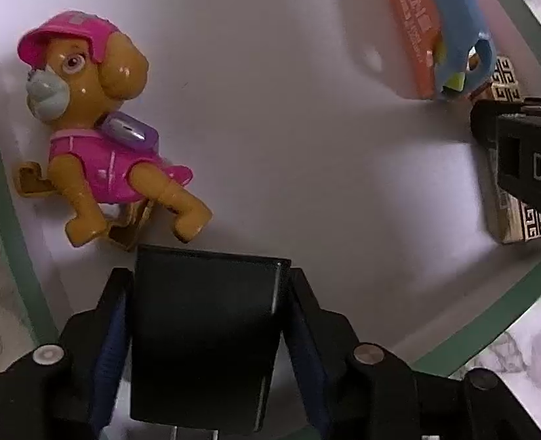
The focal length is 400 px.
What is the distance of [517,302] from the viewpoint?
0.410ft

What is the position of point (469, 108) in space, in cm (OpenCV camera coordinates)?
(9.0, -4.6, 15.8)

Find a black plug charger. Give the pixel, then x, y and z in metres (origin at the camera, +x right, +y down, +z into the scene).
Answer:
(206, 349), at (-0.015, 0.033, 0.099)

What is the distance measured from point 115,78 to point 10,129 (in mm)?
56

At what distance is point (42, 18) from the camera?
5.37 inches

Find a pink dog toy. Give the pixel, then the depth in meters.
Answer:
(101, 132), 0.109 meters

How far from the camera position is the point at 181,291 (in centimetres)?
9.9

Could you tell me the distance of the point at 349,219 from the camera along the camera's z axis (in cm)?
14.2

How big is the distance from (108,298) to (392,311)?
0.319 feet

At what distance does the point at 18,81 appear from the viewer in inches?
5.15

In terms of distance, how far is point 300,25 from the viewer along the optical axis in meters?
0.15

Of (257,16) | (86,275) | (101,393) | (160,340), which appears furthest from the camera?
(257,16)

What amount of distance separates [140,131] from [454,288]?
126 mm

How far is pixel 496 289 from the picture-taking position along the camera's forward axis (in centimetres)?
14.3

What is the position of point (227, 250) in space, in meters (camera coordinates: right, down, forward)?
(-0.014, 0.010, 0.134)

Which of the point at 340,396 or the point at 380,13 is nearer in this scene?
the point at 340,396

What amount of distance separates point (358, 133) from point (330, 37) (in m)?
0.04

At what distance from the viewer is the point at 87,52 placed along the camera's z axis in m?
0.10

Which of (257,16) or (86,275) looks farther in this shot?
(257,16)
